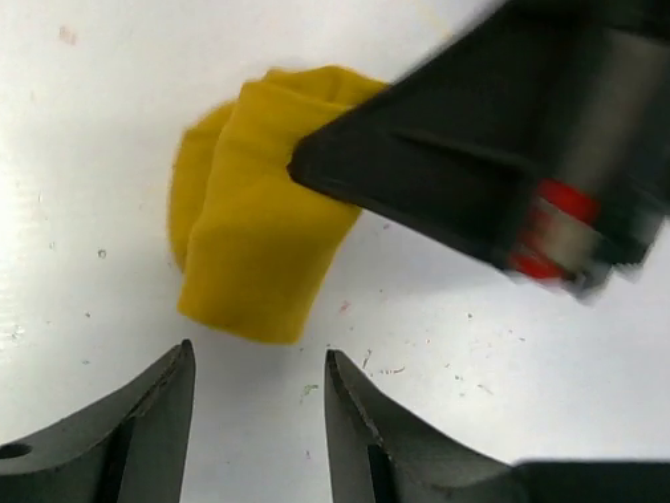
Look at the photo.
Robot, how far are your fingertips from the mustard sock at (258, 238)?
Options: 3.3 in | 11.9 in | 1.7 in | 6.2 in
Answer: 1.7 in
